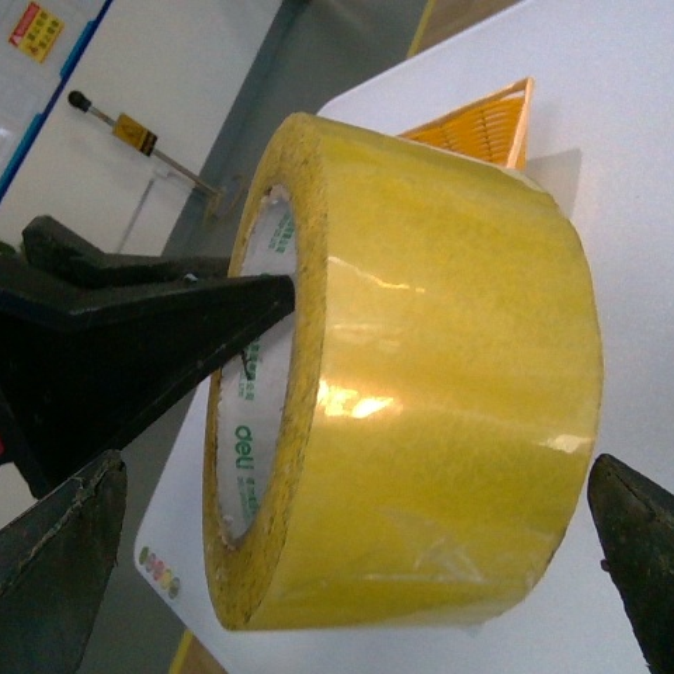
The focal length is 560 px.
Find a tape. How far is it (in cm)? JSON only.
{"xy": [400, 434], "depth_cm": 7.8}
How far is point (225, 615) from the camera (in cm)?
10.2
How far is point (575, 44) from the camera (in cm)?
54.3
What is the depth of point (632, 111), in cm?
46.3
